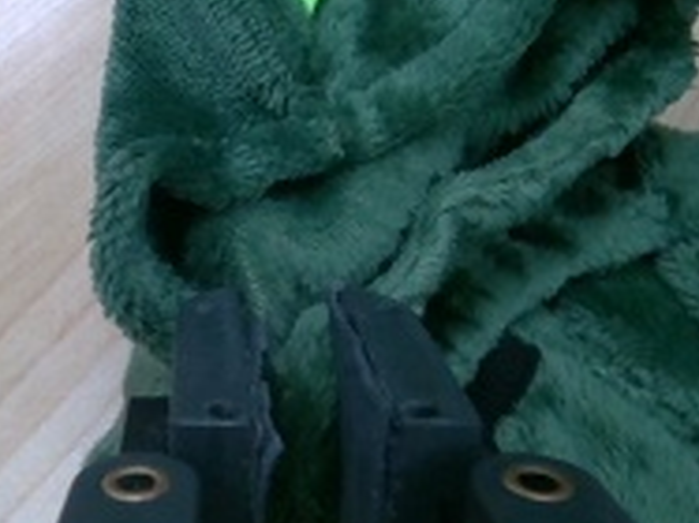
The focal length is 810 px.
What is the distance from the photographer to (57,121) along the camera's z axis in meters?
0.20

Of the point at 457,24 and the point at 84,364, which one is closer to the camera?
the point at 457,24

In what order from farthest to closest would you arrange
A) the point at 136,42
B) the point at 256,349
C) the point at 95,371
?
1. the point at 95,371
2. the point at 136,42
3. the point at 256,349

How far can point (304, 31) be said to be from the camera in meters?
0.11

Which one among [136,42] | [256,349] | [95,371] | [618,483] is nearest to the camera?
[256,349]

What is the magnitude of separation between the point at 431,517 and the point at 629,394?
9.3 cm

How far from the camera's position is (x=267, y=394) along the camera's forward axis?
3.45 inches

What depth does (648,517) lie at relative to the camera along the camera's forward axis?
13.0 cm

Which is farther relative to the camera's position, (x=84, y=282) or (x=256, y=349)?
(x=84, y=282)

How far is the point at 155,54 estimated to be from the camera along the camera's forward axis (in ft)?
0.36

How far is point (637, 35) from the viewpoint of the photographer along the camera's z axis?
0.16m

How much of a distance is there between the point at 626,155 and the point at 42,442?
0.13 m

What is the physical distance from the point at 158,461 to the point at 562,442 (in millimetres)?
95

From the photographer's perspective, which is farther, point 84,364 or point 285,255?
point 84,364

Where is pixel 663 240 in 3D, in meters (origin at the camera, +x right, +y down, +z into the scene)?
(0.060, -0.004, 0.174)

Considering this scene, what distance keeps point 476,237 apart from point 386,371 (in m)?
0.06

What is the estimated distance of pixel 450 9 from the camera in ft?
0.39

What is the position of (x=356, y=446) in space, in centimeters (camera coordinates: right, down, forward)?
(0.0, 1.9, 8.5)

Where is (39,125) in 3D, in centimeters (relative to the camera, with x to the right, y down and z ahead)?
(-8.0, -3.6, 20.2)

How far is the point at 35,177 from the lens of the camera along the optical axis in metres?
0.19

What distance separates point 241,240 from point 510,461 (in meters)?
0.04

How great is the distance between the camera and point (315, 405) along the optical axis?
0.306 ft
